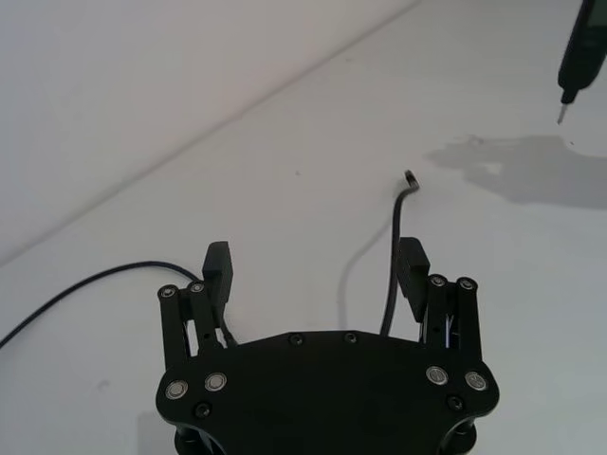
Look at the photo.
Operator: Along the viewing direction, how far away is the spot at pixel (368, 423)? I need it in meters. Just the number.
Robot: 0.090
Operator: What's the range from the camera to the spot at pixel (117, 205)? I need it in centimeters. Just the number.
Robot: 45.5
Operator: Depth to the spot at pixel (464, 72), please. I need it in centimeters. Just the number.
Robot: 47.9
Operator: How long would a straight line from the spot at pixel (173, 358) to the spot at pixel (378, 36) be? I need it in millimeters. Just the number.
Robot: 654
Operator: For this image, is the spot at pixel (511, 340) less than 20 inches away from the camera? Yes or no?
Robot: yes
